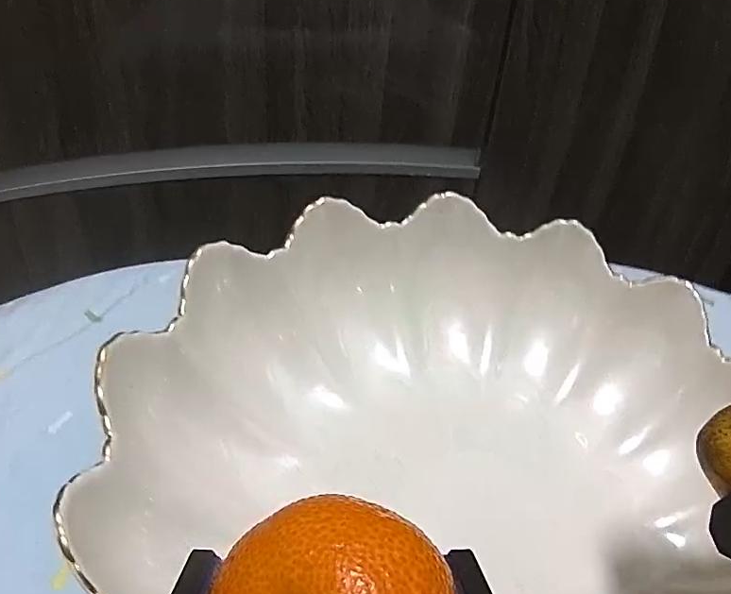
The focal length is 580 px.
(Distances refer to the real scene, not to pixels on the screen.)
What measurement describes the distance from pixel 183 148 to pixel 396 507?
46.7 cm

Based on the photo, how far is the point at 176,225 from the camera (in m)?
0.62

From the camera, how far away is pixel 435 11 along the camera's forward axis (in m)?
0.52

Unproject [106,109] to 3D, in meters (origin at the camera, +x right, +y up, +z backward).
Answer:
(-0.250, 0.198, -0.521)

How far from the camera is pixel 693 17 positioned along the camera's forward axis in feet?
1.73

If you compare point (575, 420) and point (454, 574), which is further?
point (575, 420)

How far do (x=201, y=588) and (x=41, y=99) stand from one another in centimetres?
56.0

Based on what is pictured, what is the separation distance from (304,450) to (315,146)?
425mm

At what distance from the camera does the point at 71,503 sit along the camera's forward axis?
0.453ft

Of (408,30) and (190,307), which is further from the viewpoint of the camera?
(408,30)

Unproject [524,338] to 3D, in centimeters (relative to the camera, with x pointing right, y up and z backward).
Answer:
(7.7, -1.8, -27.5)

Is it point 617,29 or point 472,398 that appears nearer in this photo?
point 472,398

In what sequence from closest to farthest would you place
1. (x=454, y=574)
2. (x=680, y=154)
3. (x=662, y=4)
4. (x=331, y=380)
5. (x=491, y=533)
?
1. (x=454, y=574)
2. (x=491, y=533)
3. (x=331, y=380)
4. (x=662, y=4)
5. (x=680, y=154)

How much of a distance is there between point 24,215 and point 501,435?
562 millimetres

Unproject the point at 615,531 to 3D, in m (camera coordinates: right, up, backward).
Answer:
(0.109, -0.095, -0.218)

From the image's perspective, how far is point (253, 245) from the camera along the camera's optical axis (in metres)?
0.65

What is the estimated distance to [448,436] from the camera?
0.817ft

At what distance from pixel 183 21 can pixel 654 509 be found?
0.53m

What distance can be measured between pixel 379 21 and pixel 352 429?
0.42 m

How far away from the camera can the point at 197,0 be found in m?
0.47

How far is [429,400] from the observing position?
10.31 inches

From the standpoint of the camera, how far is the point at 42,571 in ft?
0.58

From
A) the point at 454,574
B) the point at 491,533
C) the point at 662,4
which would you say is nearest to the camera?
the point at 454,574
